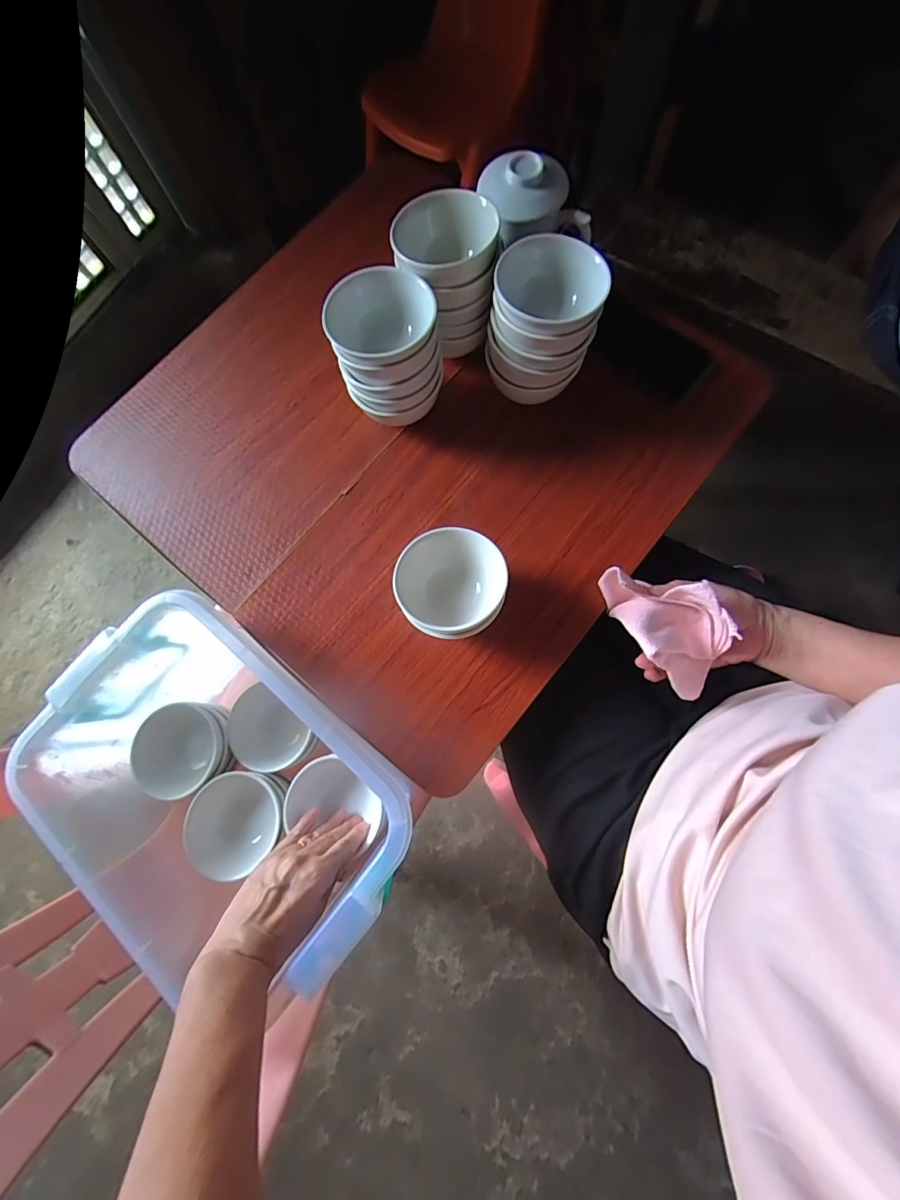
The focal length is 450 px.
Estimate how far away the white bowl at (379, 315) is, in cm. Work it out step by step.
Opposite edges: (321, 315), (437, 315)
Real size ~ 10.7 cm
Apparent size = 437 - 321 = 116 px
Distance = focal length * real size / apparent size = 450 * 10.7 / 116 = 41.5 cm
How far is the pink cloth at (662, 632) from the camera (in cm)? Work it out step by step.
Opposite edges: (605, 571), (704, 688)
Real size ~ 14.3 cm
Apparent size = sqrt((704 - 605)**2 + (688 - 571)**2) = 153 px
Distance = focal length * real size / apparent size = 450 * 14.3 / 153 = 42.1 cm
